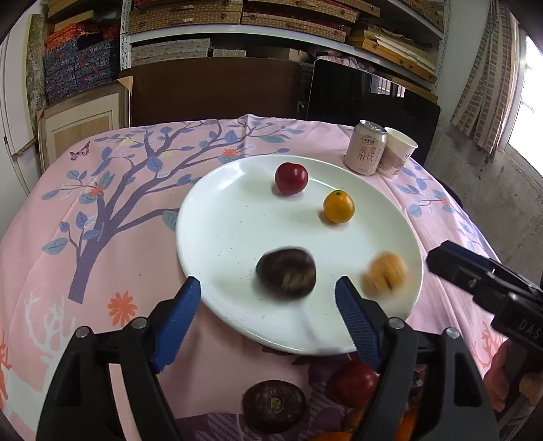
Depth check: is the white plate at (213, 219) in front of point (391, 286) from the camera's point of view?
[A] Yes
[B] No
B
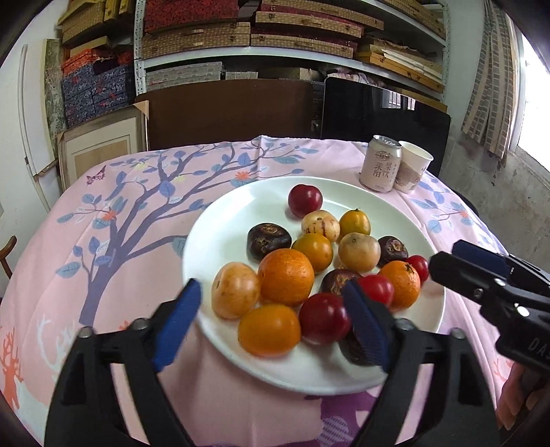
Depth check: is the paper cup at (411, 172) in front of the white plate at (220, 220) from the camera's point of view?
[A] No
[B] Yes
A
